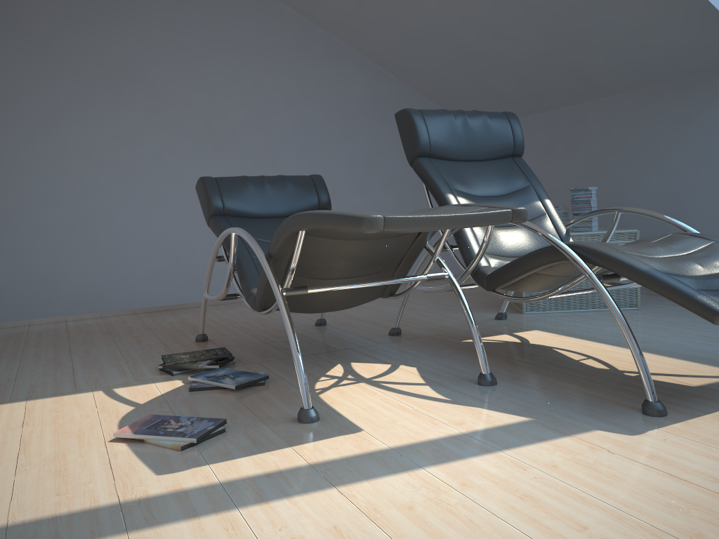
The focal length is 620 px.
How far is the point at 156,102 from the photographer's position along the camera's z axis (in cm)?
496

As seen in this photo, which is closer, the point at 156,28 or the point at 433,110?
the point at 433,110

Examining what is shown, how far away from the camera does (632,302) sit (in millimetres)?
3983

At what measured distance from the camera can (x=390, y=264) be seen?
276 centimetres

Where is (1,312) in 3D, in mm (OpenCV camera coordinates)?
(-2622, 317, 4564)

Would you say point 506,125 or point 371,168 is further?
point 371,168

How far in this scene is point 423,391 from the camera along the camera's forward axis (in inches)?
95.1

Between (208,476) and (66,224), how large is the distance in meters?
3.63

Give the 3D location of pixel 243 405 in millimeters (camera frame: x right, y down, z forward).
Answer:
(-439, 513, 2352)

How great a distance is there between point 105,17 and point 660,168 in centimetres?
427

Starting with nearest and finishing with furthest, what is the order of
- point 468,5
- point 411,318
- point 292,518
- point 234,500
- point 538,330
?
1. point 292,518
2. point 234,500
3. point 538,330
4. point 411,318
5. point 468,5

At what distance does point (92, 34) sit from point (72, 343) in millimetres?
2435

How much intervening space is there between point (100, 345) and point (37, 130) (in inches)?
75.8

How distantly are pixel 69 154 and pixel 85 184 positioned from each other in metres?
0.25

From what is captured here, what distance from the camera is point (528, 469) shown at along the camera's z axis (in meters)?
1.64

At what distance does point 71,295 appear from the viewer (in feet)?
15.6

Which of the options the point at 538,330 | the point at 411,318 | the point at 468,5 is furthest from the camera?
the point at 468,5

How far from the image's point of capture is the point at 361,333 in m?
3.65

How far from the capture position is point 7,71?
14.8 feet

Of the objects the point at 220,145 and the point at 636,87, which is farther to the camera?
the point at 220,145

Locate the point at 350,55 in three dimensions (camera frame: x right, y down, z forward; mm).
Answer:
(-86, -1953, 5668)

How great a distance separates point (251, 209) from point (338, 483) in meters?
2.11

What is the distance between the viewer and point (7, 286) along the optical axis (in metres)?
4.57
